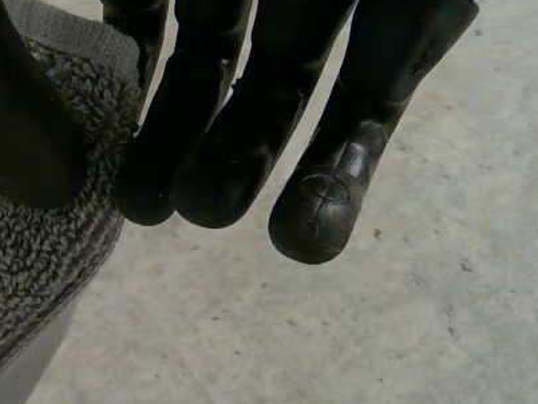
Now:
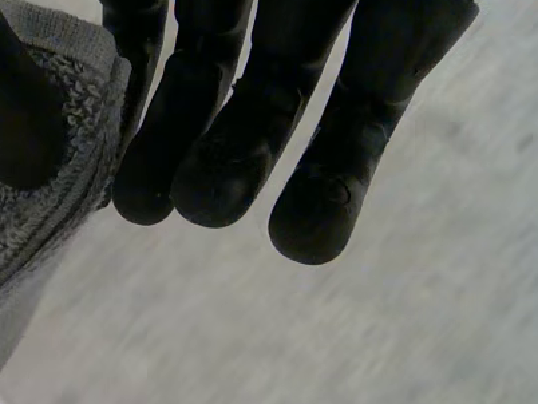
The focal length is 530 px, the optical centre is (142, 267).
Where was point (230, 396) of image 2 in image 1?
[122, 383]
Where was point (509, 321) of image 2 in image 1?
[336, 364]
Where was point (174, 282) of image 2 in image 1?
[95, 284]
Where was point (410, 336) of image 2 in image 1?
[265, 361]
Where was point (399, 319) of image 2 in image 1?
[260, 347]
